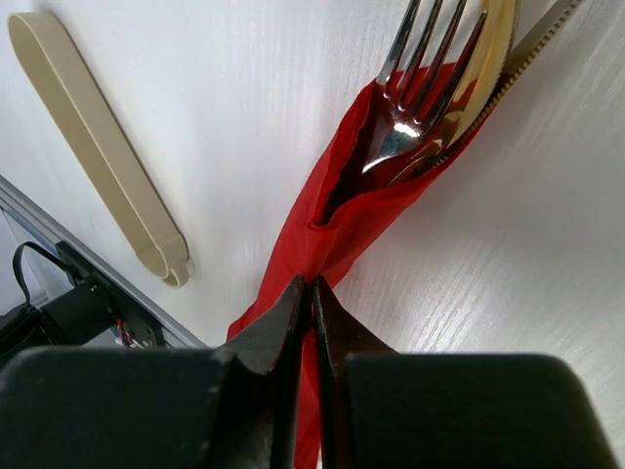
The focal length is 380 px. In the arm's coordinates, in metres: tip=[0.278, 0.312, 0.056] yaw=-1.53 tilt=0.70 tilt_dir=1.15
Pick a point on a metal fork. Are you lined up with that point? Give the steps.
Metal fork: pixel (406, 119)
Where the gripper would land, going straight down: (359, 236)
Gap right in the picture ≈ 0.024 m
Gap up in the picture ≈ 0.062 m
Picture right, in the arm's axes = (cos(yaw), sin(yaw)) = (cos(-1.53), sin(-1.53)) = (0.041, -0.999)
Picture up, in the arm's axes = (-sin(yaw), cos(yaw)) = (0.999, 0.041)
Move = gap right × picture right + gap up × picture up = 0.024 × (0.041, -0.999) + 0.062 × (0.999, 0.041) = (0.063, -0.021) m
New position = tip + move = (0.278, 0.312) + (0.063, -0.021) = (0.341, 0.291) m
Distance to move = √(0.063² + (-0.021)²) = 0.066 m
Lined up (within 0.02 m)? 0.066 ≥ 0.02, so no
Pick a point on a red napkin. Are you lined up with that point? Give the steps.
Red napkin: pixel (311, 248)
Where the gripper would land, going straight down: (359, 236)
Gap right in the picture ≈ 0.006 m, after correcting for the viewing angle (in raw pixels, the point is left of the landing spot)
Gap up in the picture ≈ 0.020 m, after correcting for the viewing angle (in raw pixels, the point is below the landing spot)
Picture right, in the arm's axes = (cos(yaw), sin(yaw)) = (cos(-1.53), sin(-1.53)) = (0.041, -0.999)
Picture up, in the arm's axes = (-sin(yaw), cos(yaw)) = (0.999, 0.041)
Move = gap right × picture right + gap up × picture up = 0.006 × (0.041, -0.999) + 0.020 × (0.999, 0.041) = (0.020, -0.005) m
New position = tip + move = (0.278, 0.312) + (0.020, -0.005) = (0.298, 0.307) m
Distance to move = √(0.020² + (-0.005)²) = 0.021 m
Lined up (within 0.02 m)? 0.021 ≥ 0.02, so no
